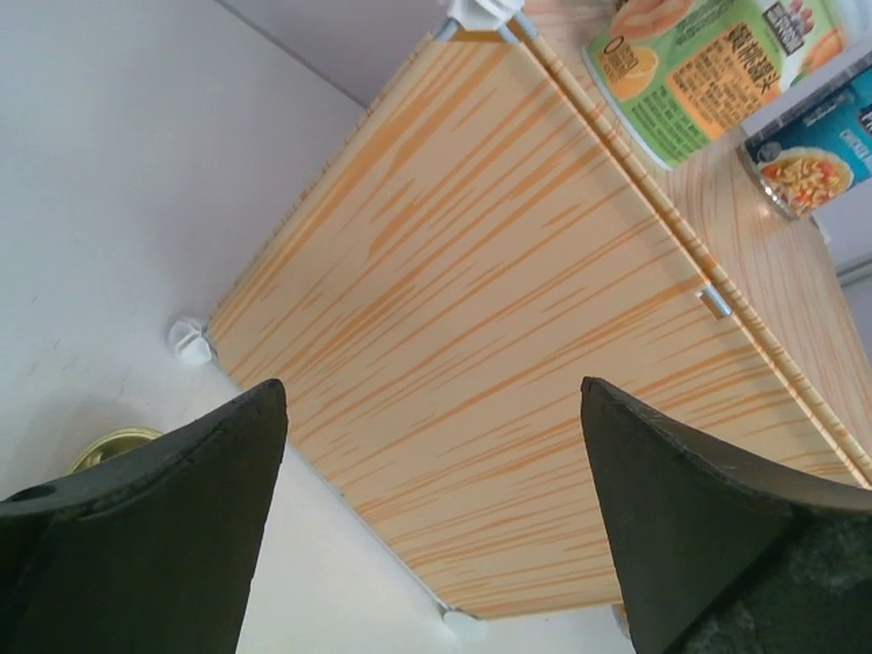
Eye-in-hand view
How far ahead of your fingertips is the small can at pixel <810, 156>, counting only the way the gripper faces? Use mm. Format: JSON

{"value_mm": 287}

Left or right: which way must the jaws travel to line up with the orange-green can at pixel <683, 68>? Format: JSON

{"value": "right"}

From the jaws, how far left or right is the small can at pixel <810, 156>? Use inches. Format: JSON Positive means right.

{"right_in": 11.7}

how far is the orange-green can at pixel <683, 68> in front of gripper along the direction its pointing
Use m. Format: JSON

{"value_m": 0.136}

